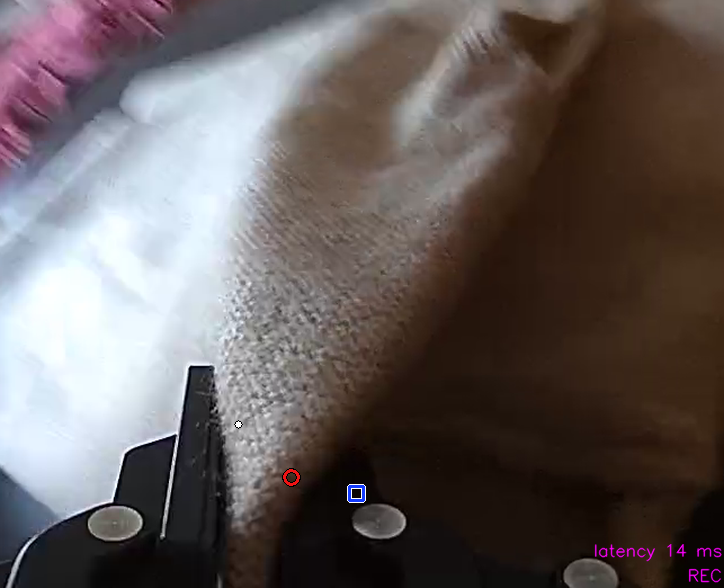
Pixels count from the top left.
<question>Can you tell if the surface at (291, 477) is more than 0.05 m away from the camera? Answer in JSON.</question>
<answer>{"value": true}</answer>
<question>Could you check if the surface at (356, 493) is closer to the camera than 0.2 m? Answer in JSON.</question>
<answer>{"value": true}</answer>
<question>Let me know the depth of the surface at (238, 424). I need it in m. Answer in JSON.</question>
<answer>{"value_m": 0.110}</answer>
